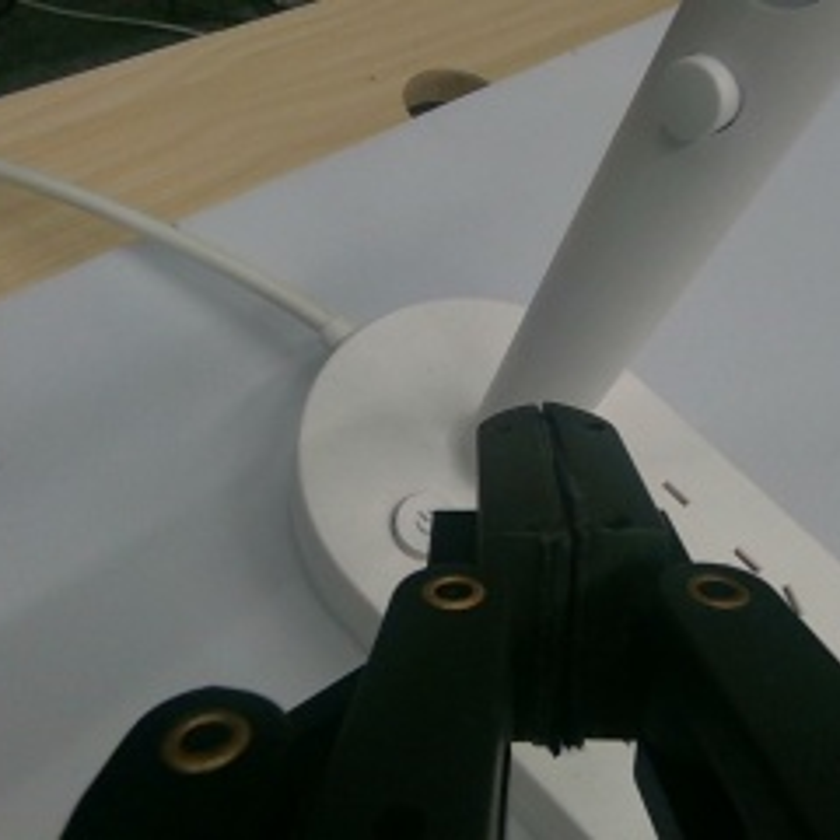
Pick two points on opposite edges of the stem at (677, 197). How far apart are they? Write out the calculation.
Real size: about 2.1 cm
Edge pixels: (609, 146), (723, 232)
Apparent size = sqrt((723 - 609)^2 + (232 - 146)^2) = 143 px
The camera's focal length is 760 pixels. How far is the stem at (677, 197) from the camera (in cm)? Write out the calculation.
Distance from the camera = focal length * real size / apparent size = 760 * 2.1 / 143 = 11.2 cm
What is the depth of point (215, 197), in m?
0.272
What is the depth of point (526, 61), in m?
0.350
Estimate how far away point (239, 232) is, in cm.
24.2
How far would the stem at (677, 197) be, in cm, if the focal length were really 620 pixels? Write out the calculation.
Distance from the camera = focal length * real size / apparent size = 620 * 2.1 / 143 = 9.1 cm
